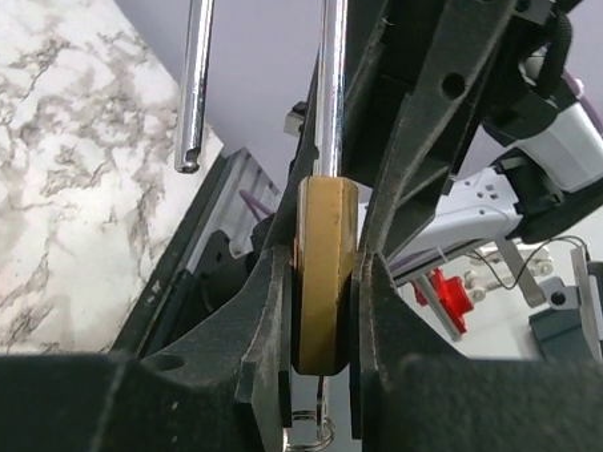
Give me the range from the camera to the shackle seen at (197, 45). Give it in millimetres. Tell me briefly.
The shackle seen at (197, 45) sits 140 millimeters from the camera.
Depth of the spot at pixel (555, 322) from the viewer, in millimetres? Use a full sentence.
The camera sees the spot at pixel (555, 322) at a depth of 2798 millimeters.
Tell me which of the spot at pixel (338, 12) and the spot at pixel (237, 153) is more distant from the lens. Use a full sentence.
Seen from the camera, of the spot at pixel (338, 12) and the spot at pixel (237, 153) the further one is the spot at pixel (237, 153).
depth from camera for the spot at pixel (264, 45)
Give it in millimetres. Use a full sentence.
The spot at pixel (264, 45) is at a depth of 708 millimeters.
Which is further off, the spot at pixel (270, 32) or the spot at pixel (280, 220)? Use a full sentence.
Comparing the spot at pixel (280, 220) and the spot at pixel (270, 32), the more distant object is the spot at pixel (270, 32).
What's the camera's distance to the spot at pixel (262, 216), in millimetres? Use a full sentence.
Seen from the camera, the spot at pixel (262, 216) lies at a depth of 733 millimeters.
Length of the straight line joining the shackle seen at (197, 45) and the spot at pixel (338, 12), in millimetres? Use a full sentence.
As the crow flies, the shackle seen at (197, 45) to the spot at pixel (338, 12) is 39 millimeters.
